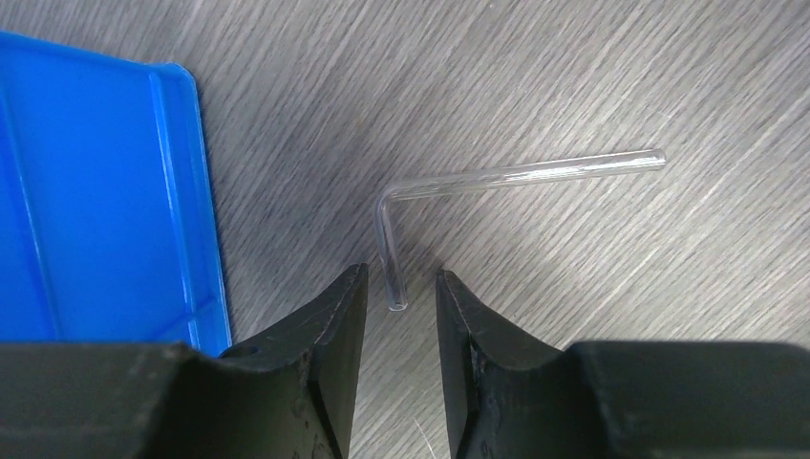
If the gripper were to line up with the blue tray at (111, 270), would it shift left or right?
left

